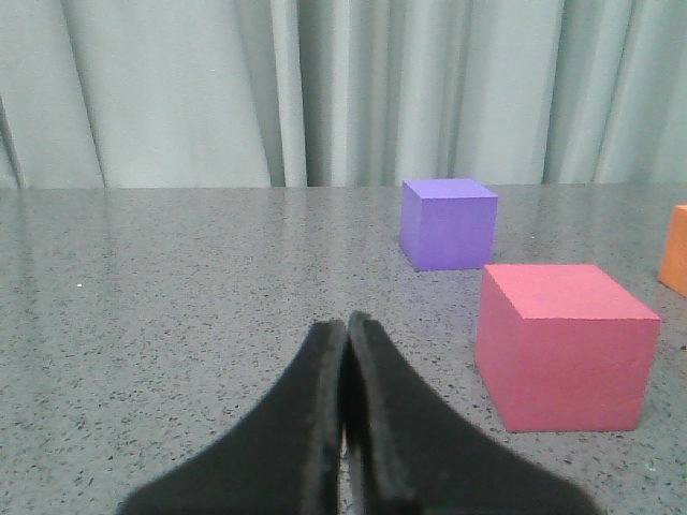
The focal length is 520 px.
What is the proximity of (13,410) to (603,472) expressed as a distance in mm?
267

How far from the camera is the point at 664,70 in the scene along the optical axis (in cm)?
66.7

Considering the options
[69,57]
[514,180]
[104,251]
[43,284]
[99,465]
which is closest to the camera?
[99,465]

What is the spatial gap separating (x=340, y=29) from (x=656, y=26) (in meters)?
0.381

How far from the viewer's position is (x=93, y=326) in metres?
0.327

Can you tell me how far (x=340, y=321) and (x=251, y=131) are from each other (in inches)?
21.37

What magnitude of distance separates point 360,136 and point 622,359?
1.582 feet

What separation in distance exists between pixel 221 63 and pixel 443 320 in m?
0.413

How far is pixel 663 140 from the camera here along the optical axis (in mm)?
706

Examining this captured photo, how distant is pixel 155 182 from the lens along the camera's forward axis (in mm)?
644

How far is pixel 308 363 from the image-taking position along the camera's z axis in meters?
0.096

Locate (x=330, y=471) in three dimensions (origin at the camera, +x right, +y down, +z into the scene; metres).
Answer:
(-0.002, 0.032, 0.071)

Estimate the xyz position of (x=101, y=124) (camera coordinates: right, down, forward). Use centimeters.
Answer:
(-28.3, -12.7, 61.8)

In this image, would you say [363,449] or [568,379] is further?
[568,379]

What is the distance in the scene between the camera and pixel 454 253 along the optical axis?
1.350 feet

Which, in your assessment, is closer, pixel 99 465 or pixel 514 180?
pixel 99 465

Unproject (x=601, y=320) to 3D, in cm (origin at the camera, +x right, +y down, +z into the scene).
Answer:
(10.8, 3.6, 22.3)

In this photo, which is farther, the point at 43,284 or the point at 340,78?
the point at 340,78

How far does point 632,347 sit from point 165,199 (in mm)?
500

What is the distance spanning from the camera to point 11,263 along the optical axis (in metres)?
0.418

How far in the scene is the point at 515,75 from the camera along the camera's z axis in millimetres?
645

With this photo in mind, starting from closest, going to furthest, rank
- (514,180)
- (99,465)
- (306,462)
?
(306,462) < (99,465) < (514,180)

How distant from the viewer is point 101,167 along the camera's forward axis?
635mm
